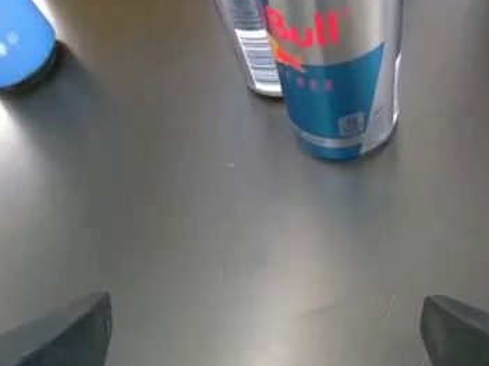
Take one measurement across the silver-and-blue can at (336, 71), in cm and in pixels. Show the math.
Actual span ≈ 5.0 cm
Endpoints: (277, 71), (399, 71)
Span in pixels = 399 − 277 = 122 px
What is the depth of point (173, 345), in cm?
20.9
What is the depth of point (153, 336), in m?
0.214
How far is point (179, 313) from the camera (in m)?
0.215
